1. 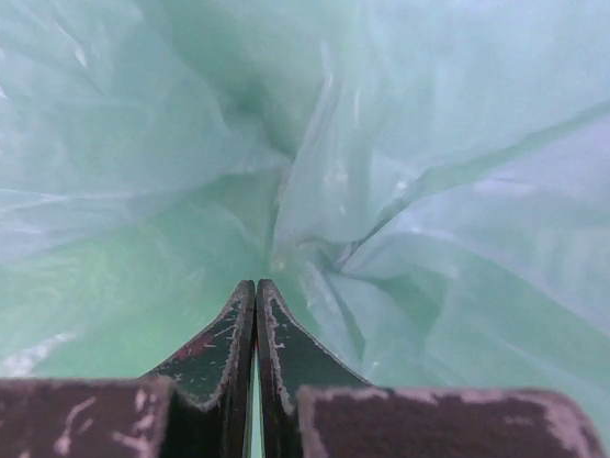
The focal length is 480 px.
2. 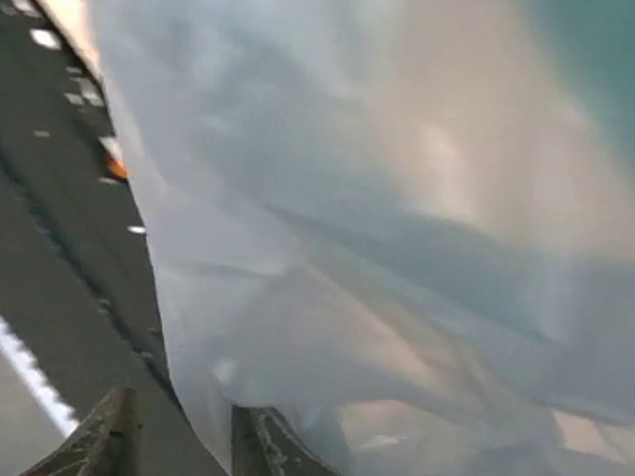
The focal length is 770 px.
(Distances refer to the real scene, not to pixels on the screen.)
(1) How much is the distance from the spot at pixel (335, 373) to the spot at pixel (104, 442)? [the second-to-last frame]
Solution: About 54 mm.
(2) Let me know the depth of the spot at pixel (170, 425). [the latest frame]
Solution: About 354 mm.
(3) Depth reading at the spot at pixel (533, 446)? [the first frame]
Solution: Roughly 32 mm from the viewpoint.
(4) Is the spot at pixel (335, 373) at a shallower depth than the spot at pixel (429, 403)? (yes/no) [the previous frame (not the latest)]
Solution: no
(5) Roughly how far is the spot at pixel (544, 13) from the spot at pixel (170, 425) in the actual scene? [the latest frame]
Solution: Roughly 233 mm in a straight line.
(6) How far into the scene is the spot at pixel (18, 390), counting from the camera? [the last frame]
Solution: Roughly 374 mm.
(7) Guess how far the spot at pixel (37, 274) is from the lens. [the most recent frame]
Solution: Its depth is about 356 mm.
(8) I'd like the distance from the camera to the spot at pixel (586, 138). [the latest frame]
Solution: I'd say 268 mm.
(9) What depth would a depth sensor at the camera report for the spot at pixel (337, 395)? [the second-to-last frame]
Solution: I'd say 34 mm.
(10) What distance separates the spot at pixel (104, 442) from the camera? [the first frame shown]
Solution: Close to 30 mm.
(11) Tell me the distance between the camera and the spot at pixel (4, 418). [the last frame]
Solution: The camera is 380 mm from the spot at pixel (4, 418).
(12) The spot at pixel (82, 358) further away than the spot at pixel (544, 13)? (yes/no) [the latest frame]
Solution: yes
